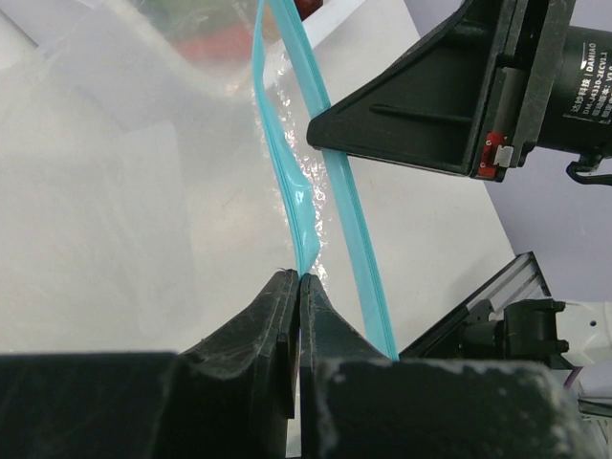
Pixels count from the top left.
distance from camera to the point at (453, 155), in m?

0.195

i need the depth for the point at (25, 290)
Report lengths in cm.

31.1

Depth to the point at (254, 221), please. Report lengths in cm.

45.3

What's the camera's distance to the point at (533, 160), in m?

0.735

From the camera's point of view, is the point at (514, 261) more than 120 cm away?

No

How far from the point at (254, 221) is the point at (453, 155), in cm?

28.7

